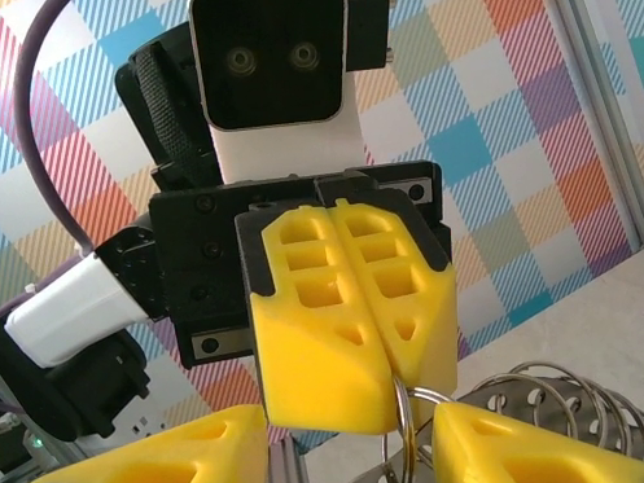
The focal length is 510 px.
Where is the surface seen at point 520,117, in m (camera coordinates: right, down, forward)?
(0.322, -0.202, 0.812)

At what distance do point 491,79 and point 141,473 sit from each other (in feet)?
2.713

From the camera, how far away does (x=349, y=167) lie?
0.548ft

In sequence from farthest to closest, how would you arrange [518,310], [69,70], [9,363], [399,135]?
[518,310] → [399,135] → [69,70] → [9,363]

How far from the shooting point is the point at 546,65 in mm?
796

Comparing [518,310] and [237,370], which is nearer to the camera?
[237,370]

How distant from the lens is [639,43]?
695mm

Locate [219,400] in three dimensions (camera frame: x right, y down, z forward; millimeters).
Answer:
(-169, 265, 852)

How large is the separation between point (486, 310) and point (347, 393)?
2.771 feet

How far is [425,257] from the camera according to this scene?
0.126 meters

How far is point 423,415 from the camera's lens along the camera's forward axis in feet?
0.332

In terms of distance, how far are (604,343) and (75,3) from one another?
86.2 cm

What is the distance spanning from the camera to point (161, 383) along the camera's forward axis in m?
0.830

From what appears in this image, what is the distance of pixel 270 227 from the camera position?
13.6cm

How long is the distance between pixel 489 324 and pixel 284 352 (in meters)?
0.857

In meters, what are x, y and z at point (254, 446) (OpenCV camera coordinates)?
(-0.011, 0.034, 0.084)

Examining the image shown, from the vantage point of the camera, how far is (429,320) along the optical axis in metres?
0.109

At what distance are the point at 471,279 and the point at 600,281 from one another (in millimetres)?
208

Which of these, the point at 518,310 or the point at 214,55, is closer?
the point at 214,55

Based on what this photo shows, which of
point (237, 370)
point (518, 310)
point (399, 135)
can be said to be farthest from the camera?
point (518, 310)

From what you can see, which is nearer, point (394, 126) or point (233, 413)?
point (233, 413)

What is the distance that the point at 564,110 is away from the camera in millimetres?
820

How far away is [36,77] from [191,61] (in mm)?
598
